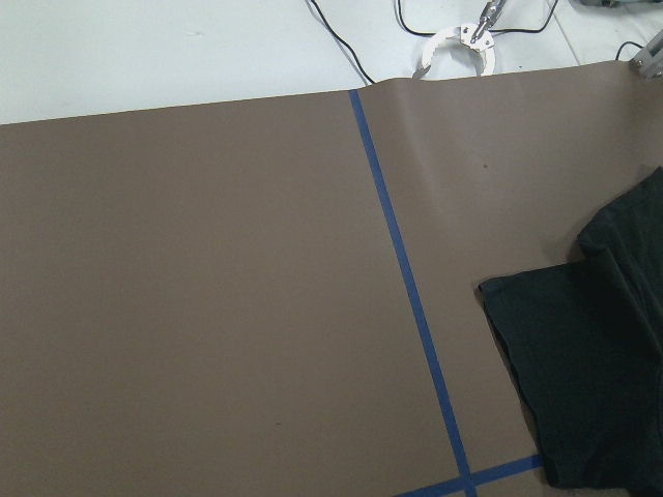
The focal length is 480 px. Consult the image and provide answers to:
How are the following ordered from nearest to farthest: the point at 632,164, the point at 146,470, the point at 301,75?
the point at 146,470
the point at 632,164
the point at 301,75

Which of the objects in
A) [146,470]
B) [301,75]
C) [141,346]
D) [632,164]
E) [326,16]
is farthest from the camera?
[326,16]

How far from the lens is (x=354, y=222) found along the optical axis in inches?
18.47

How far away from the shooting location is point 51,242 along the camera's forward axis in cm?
42.0

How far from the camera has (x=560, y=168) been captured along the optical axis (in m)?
0.53

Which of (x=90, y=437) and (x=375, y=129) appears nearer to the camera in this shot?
(x=90, y=437)

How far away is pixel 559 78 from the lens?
1.888 ft

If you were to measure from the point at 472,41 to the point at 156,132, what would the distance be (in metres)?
0.47

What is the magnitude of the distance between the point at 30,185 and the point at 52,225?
46 millimetres

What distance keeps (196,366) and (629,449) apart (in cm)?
38.3

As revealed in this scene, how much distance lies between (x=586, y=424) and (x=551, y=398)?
0.04 meters

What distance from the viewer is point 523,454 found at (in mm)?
413

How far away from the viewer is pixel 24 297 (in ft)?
1.31

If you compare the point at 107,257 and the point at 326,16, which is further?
the point at 326,16

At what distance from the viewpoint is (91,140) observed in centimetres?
46.0

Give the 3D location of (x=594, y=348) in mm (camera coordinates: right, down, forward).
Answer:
(248, 92, 455)

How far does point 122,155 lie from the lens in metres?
0.46

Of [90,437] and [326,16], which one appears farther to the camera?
[326,16]

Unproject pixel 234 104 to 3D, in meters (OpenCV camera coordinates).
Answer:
(-0.101, -0.152, 0.498)

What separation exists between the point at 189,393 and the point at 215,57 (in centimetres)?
45.9

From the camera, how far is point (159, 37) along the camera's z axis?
64.7 centimetres

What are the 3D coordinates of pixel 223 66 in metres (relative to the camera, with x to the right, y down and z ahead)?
(-0.146, -0.248, 0.646)

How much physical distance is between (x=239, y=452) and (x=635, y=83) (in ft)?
2.01
